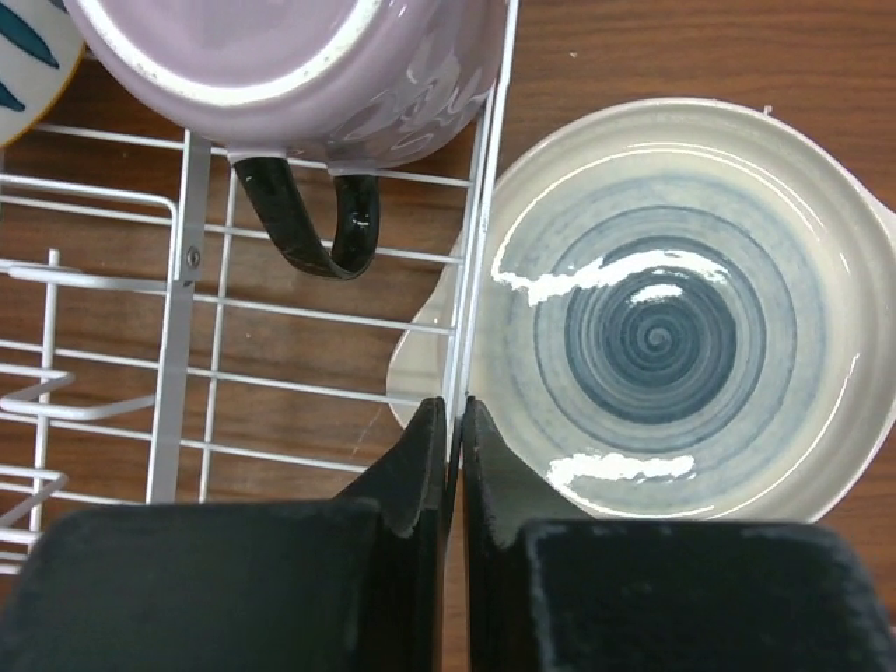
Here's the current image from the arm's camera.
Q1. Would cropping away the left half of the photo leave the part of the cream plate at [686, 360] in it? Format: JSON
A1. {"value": "yes"}

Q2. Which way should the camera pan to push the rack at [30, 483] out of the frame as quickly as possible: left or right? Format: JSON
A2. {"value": "right"}

